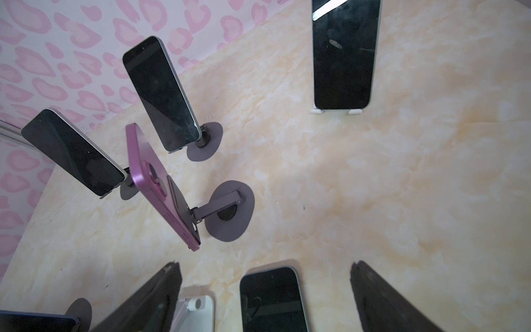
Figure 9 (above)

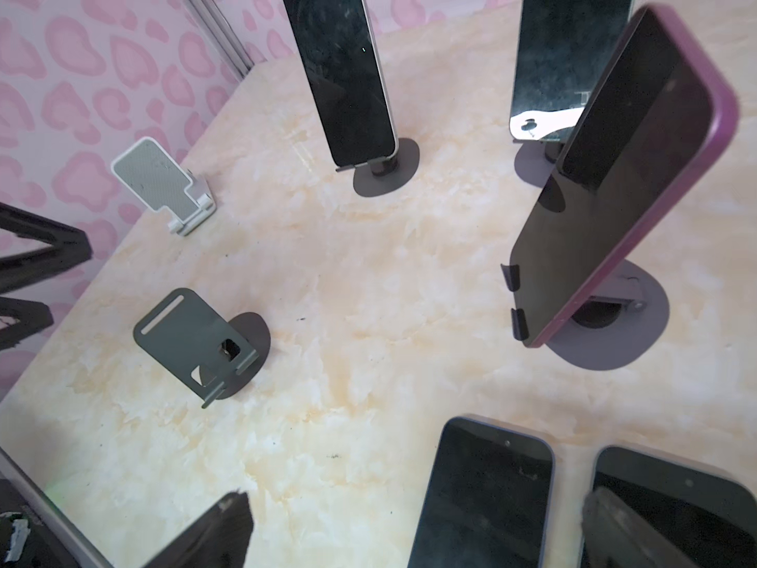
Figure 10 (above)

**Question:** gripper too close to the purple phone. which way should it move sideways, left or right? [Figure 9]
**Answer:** right

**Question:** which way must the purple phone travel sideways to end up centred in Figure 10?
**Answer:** left

